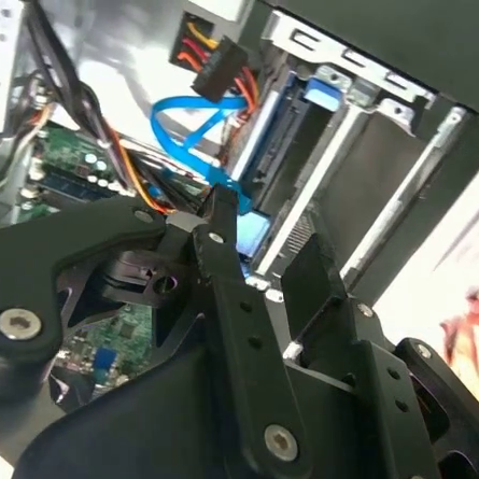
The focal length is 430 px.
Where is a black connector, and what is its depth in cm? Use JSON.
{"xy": [224, 65], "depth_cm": 16.9}
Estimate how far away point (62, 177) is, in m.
0.36
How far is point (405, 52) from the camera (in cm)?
17.9
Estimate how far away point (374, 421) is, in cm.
8.1
